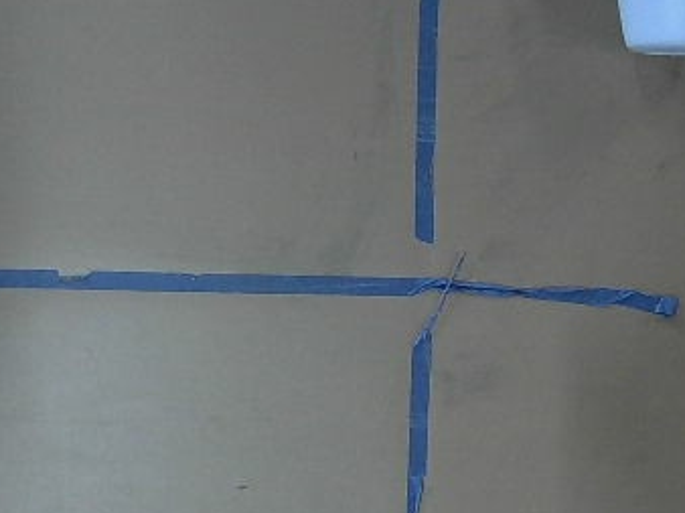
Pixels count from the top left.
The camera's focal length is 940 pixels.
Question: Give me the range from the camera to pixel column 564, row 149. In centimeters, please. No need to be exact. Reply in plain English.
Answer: From the viewpoint of this photo, pixel column 564, row 149 is 49 centimeters away.

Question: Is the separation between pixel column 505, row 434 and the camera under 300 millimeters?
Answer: no

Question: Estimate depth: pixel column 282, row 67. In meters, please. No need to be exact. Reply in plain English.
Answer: The range from the camera to pixel column 282, row 67 is 0.49 meters.

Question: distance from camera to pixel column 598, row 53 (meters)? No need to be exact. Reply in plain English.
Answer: The distance between the lens and pixel column 598, row 53 is 0.49 meters.

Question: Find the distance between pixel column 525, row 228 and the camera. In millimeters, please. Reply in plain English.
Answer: Pixel column 525, row 228 has a depth from the camera of 492 millimeters.

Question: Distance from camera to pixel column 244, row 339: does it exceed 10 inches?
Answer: yes

